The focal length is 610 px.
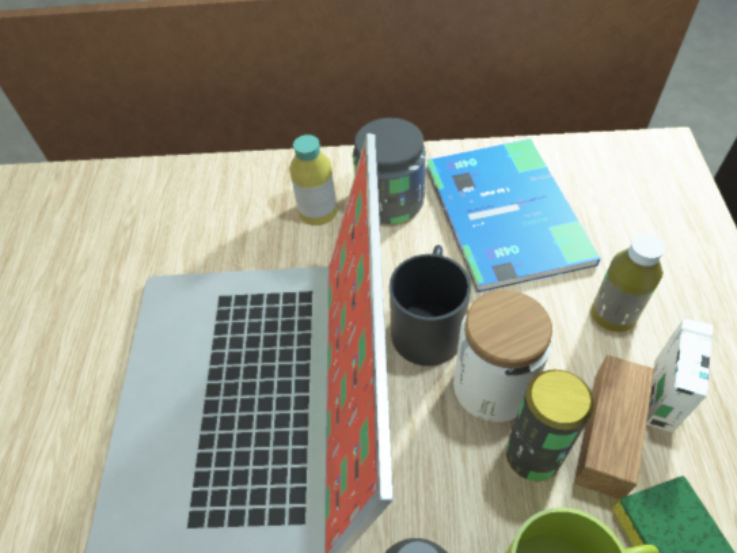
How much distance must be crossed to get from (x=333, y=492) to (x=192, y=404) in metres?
0.195

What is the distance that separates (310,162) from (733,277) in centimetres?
50.4

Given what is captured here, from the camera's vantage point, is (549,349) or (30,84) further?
(30,84)

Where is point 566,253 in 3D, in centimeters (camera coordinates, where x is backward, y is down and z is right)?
(-72.5, -2.7, 23.2)

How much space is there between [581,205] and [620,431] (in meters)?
0.325

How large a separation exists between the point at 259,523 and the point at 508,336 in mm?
285

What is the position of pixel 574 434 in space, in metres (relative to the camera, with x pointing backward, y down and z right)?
(-0.491, 0.126, 0.165)

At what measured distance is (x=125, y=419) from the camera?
63.0 cm

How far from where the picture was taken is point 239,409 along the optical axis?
2.064ft

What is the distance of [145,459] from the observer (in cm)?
60.3

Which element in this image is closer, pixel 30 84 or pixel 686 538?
pixel 686 538

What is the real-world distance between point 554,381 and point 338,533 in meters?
0.213

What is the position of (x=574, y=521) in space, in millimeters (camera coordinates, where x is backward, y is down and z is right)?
(-502, 201, 169)

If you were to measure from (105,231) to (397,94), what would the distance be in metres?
0.477

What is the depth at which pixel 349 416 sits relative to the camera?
0.499 meters

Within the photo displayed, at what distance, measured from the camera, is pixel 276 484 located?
58.1 cm

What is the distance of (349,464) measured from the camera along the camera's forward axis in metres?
0.478

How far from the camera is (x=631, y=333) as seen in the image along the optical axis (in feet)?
2.211

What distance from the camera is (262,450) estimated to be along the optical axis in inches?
23.69

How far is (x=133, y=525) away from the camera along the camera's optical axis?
1.855ft
